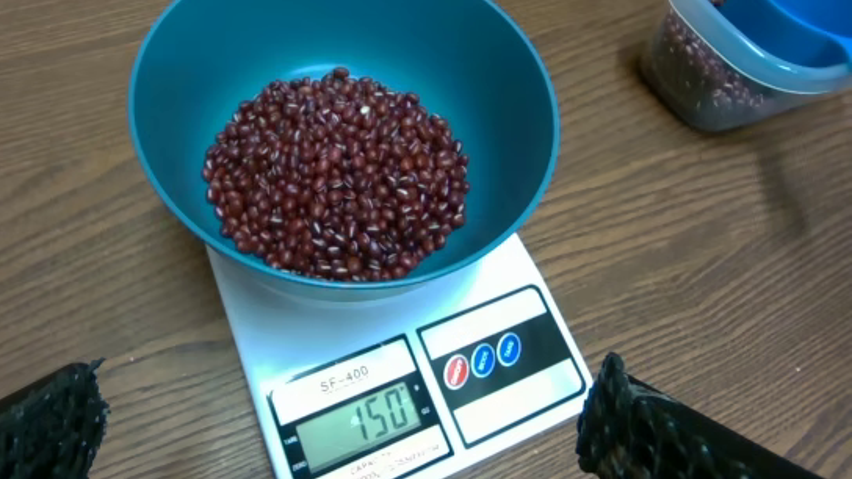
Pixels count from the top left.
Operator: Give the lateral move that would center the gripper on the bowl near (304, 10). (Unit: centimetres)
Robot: Left by 2.4 cm
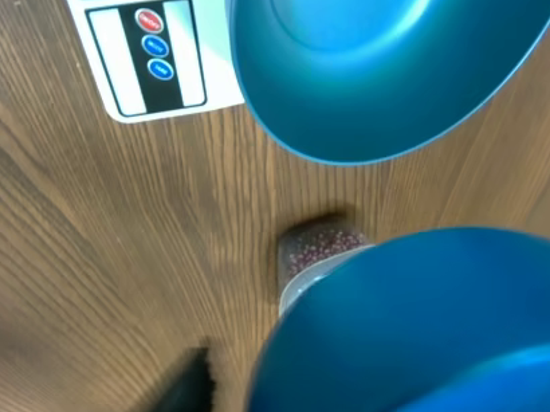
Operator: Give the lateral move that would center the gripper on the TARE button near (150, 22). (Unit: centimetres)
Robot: Left by 6.4 cm
